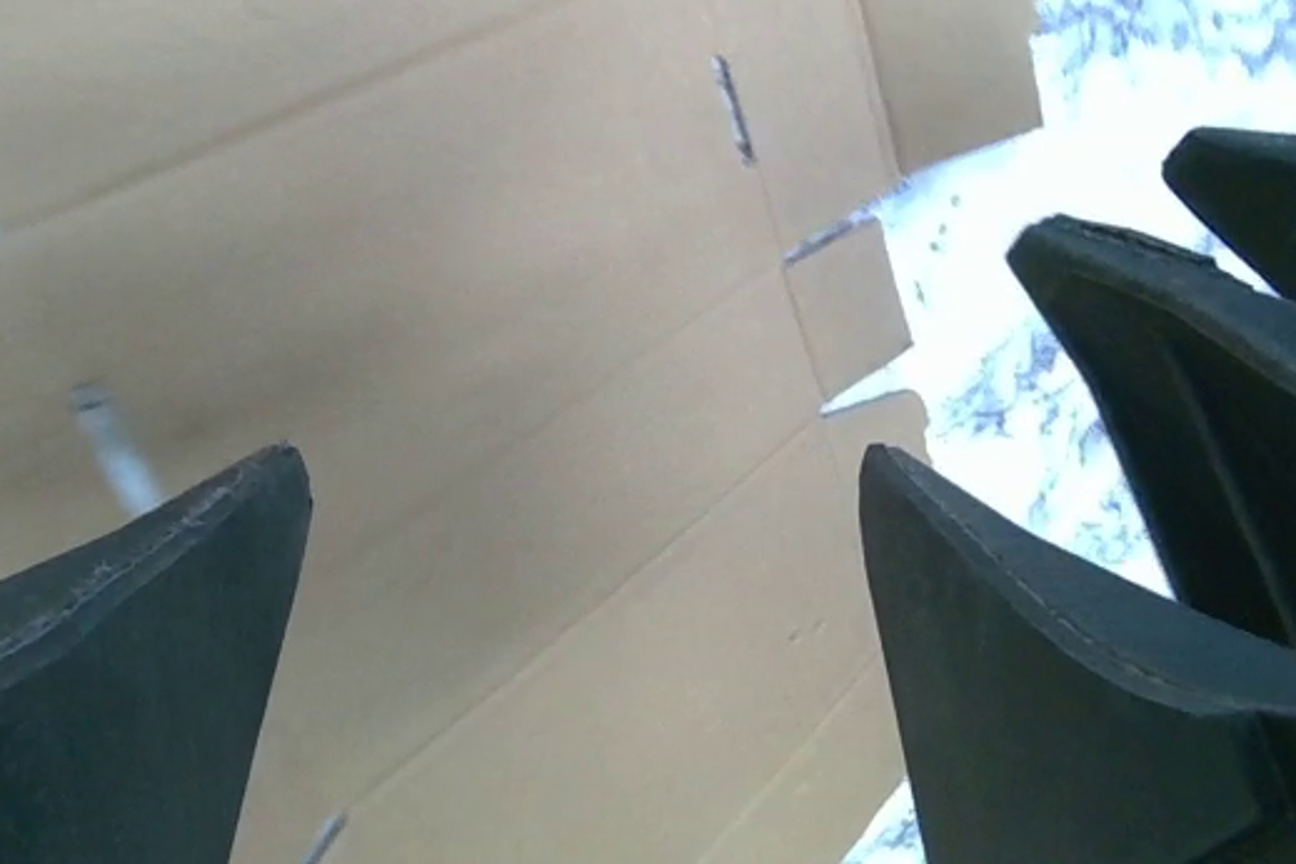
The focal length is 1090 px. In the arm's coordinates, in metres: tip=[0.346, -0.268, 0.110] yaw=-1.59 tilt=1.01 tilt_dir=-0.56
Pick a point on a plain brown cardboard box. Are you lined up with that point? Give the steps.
Plain brown cardboard box: pixel (300, 81)
Where the gripper would land if lowered vertically: (298, 402)
Error right in the picture ~ 0.002 m
Error up in the picture ~ 0.065 m
Picture right, in the arm's axes = (cos(yaw), sin(yaw)) = (cos(-1.59), sin(-1.59)) = (-0.019, -1.000)
Picture up, in the arm's axes = (-sin(yaw), cos(yaw)) = (1.000, -0.019)
Move = error right * picture right + error up * picture up = 0.002 * (-0.019, -1.000) + 0.065 * (1.000, -0.019) = (0.065, -0.003) m
Target = tip + move = (0.346, -0.268) + (0.065, -0.003) = (0.411, -0.271) m
Distance to move = sqrt(0.065**2 + (-0.003)**2) = 0.065 m
Lined up (within 0.02 m)? 0.065 >= 0.02, so no
